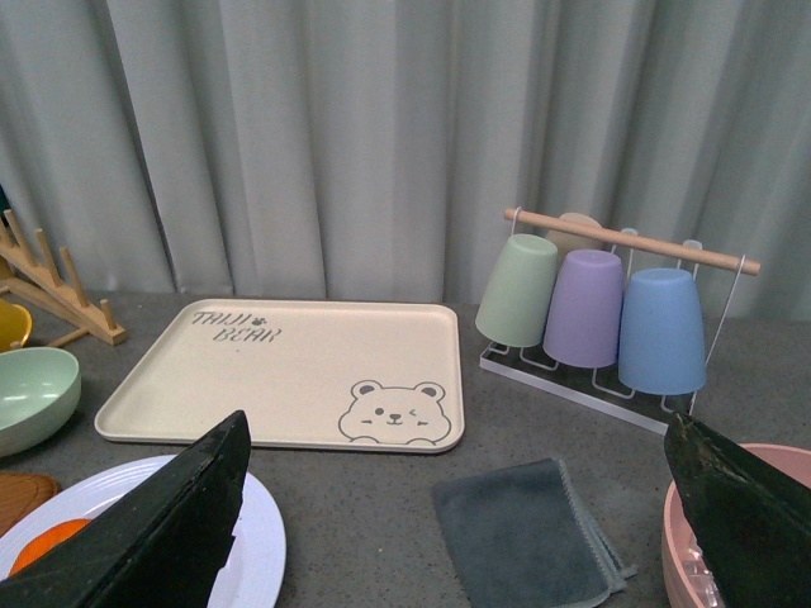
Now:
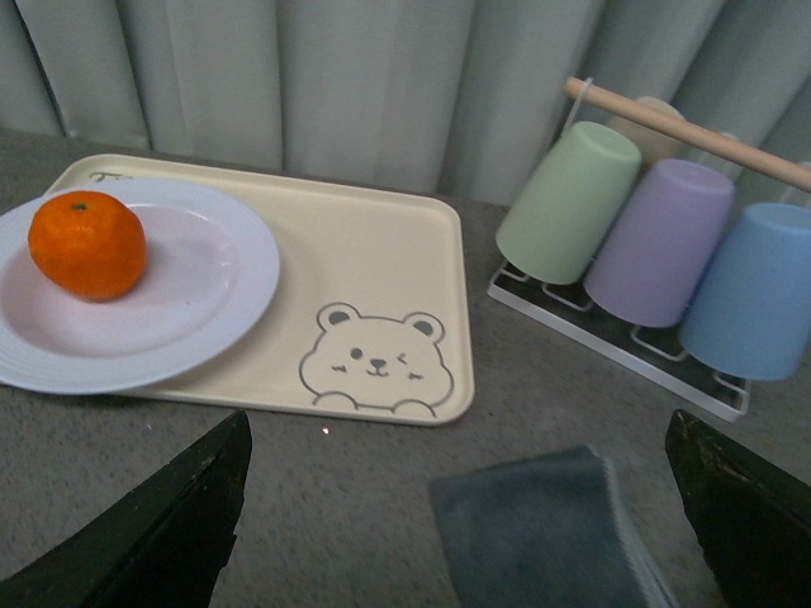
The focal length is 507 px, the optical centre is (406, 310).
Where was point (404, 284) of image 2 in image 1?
[416, 364]
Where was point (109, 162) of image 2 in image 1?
[206, 305]
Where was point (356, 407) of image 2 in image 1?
[379, 444]
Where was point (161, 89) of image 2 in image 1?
[241, 252]
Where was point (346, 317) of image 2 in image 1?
[372, 388]
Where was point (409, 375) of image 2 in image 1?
[418, 423]
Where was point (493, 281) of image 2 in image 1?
[482, 356]
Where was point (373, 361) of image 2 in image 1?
[391, 415]
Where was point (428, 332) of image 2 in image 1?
[433, 394]
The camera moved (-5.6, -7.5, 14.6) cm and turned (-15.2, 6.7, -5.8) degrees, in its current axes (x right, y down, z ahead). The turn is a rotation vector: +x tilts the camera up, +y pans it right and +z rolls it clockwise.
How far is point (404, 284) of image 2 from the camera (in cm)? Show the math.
Same point in image 1: (416, 364)
Lens distortion: small
Corrected for the turn = (416, 364) rotated by (15.2, -6.7, 5.8) degrees = (357, 226)
Disparity in y = 226 − 284 = -58 px
Pixels from centre = 226 − 310 = -84 px
Depth = (focal length × move down − pixels from centre × move ahead) ÷ disparity = (507 × (-7.5) − (-84) × 14.6) ÷ (-58) = (-3802.5 − (-1226.4)) ÷ (-58) = -2576.1 ÷ (-58) = 44.4 cm
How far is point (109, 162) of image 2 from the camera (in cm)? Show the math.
Same point in image 1: (206, 305)
Lens distortion: small
Corrected for the turn = (206, 305) rotated by (15.2, -6.7, 5.8) degrees = (131, 137)
Disparity in y = 137 − 162 = -25 px
Pixels from centre = 137 − 310 = -173 px
Depth = (focal length × move down − pixels from centre × move ahead) ÷ disparity = (507 × (-7.5) − (-173) × 14.6) ÷ (-25) = (-3802.5 − (-2525.8)) ÷ (-25) = -1276.7 ÷ (-25) = 51.1 cm
